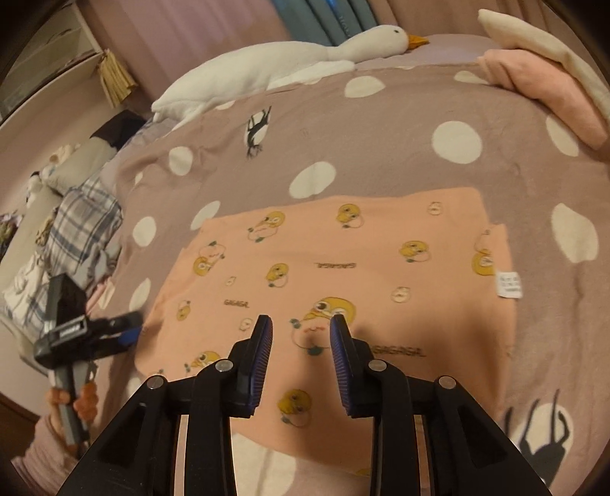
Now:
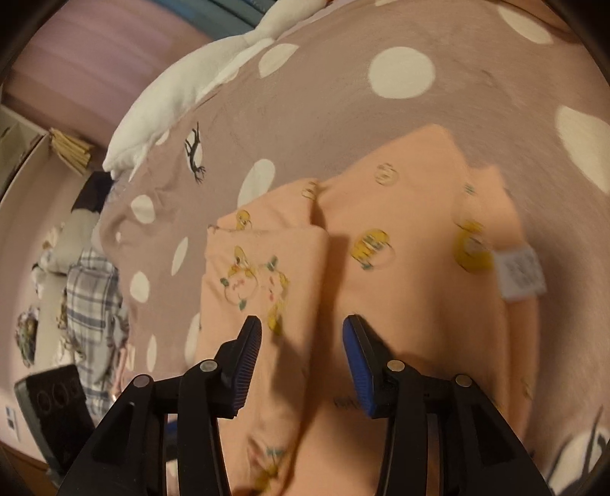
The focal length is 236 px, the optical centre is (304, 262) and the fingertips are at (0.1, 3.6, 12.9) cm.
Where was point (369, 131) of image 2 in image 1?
[422, 176]
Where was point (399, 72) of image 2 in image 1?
[456, 141]
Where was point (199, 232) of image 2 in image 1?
[232, 201]
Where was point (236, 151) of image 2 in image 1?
[301, 146]
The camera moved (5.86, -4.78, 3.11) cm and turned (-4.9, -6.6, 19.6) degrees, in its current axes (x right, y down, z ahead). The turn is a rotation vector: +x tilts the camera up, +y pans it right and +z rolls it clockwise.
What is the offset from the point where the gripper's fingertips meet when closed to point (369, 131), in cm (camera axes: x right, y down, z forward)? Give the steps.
Match in image 1: (422, 176)
Lens distortion: too large to triangulate
Depth ~ 17.0 cm
Right of the camera ~ 5.4 cm
Down from the camera ~ -10.9 cm
Offset = (right, down, depth) - fingertips = (5.4, -10.9, 17.0) - (0.1, 3.6, 12.9) = (5.3, -14.5, 4.1) cm
If I closed now, would that point be between the fingertips? no
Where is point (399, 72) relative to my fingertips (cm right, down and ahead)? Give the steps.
Match in image 1: (456, 141)
Lens distortion: too large to triangulate
Depth ~ 15.2 cm
Right of the camera ~ 8.7 cm
Down from the camera ~ -17.5 cm
Offset = (right, down, depth) - fingertips = (8.7, -17.5, 15.2) - (0.1, 3.6, 12.9) = (8.6, -21.1, 2.3) cm
If I closed now, would that point be between the fingertips? no
